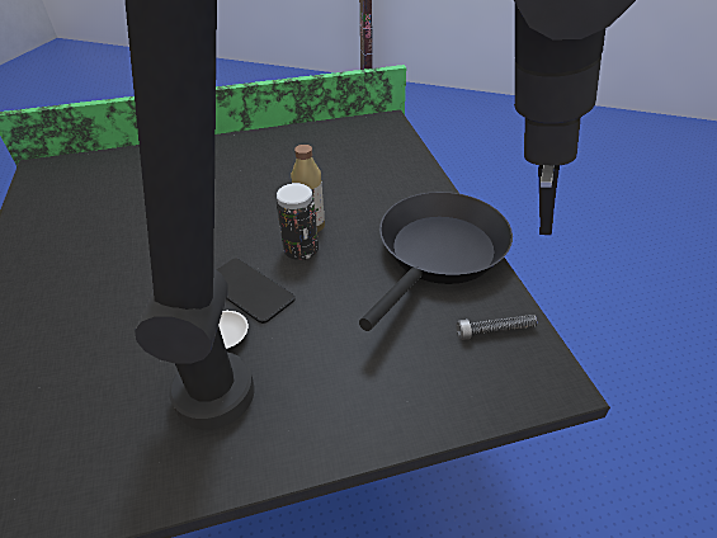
range to the jar located at [297, 221]:
900 mm
deeper object, the bolt located at [494, 325] vs the pan located at [439, 242]:
The pan
camera range to the phone located at [254, 291]:
899 mm
estimated depth of the spot at [306, 199]:
885 mm
distance from the bolt located at [494, 325] to the pan located at [439, 242]:
232 mm
the spot at [171, 175] depth from viewpoint:
467 mm
the spot at [561, 69] distance to camera:
384 mm
